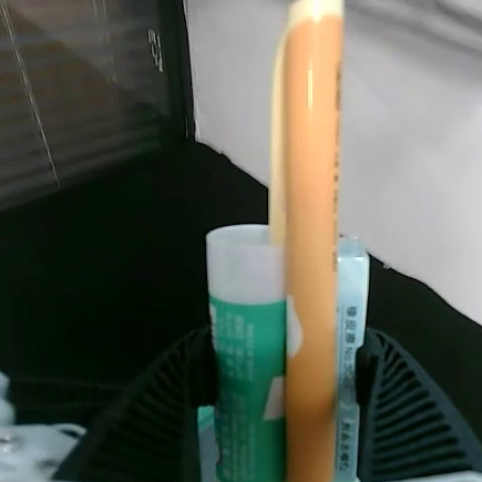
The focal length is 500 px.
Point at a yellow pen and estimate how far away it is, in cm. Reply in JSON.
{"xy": [313, 43], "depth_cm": 9.6}
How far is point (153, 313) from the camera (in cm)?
51.0
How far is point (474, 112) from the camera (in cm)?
41.1
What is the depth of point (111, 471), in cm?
8.3
